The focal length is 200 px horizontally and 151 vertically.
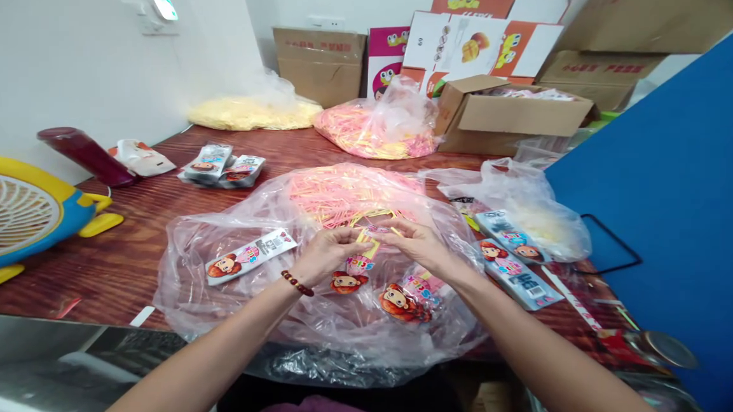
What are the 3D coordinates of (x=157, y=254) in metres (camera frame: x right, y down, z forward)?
(-0.427, 0.133, 0.368)

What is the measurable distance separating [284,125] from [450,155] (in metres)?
0.721

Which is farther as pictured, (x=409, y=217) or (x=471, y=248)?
(x=409, y=217)

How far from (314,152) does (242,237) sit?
0.477m

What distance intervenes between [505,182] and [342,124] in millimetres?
600

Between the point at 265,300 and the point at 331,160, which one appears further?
the point at 331,160

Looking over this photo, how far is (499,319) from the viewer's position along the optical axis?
0.235 metres

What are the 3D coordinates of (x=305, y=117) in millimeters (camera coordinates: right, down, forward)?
(-280, -545, 876)

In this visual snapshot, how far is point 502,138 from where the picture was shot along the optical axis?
0.719 meters

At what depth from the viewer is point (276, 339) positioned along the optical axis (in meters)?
0.282

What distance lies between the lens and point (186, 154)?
598mm

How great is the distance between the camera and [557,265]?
476mm

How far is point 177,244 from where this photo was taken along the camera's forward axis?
348 millimetres

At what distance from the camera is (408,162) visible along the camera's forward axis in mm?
757

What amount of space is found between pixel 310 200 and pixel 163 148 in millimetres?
651

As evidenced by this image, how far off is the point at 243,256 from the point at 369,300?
0.851 ft

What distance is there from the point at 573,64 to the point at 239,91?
1.334 m

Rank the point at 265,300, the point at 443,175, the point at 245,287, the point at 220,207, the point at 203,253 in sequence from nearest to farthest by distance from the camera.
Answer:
the point at 265,300 < the point at 245,287 < the point at 203,253 < the point at 220,207 < the point at 443,175

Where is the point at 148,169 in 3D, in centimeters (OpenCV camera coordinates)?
(-61.4, -13.8, 49.8)

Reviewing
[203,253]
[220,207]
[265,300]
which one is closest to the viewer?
[265,300]

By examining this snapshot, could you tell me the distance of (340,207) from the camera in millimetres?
483

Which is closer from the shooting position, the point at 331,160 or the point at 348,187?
the point at 348,187

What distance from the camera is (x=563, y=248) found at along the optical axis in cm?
46.1
